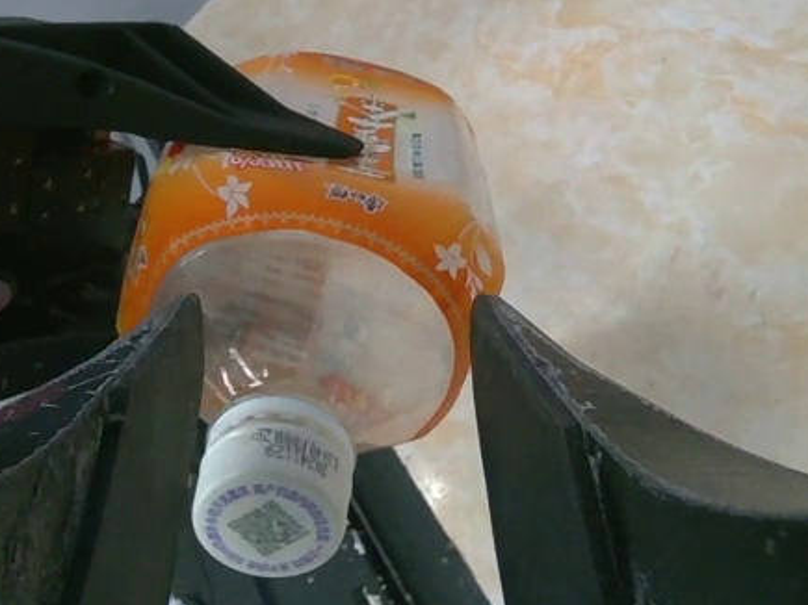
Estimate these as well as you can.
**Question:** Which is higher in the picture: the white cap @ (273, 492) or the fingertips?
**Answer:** The fingertips.

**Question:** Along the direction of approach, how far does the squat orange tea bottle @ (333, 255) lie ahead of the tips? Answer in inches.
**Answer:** ~1.2in.

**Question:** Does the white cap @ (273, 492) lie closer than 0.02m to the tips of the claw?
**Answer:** No.

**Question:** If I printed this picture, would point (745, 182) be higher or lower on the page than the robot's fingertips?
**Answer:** Higher.

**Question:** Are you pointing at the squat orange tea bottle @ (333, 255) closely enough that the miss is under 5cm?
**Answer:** Yes.

